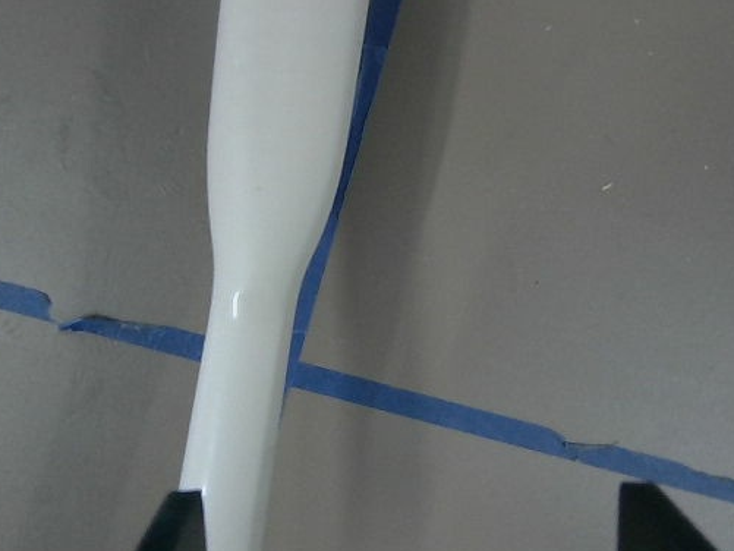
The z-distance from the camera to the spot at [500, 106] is 9.1 in.
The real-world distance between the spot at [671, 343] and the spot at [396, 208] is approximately 4.4 in.
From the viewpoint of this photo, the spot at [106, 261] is 9.2 in away.
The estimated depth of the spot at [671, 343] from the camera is 9.9 in.
